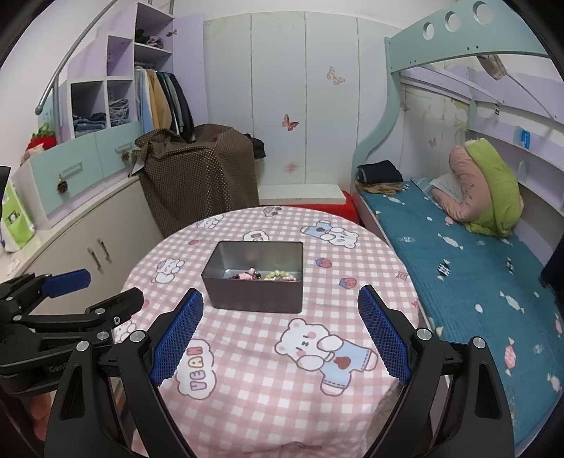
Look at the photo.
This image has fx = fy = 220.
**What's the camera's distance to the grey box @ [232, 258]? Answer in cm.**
37.9

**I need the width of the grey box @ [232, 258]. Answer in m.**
0.114

